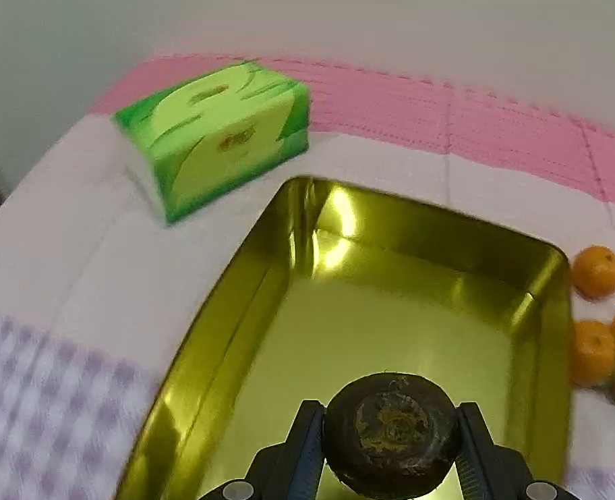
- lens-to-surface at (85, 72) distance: 559 mm
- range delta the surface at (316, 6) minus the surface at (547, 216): 121 mm
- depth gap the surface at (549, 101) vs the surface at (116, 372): 177 mm
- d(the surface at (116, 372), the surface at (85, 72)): 554 mm
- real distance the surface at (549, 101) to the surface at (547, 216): 197 mm
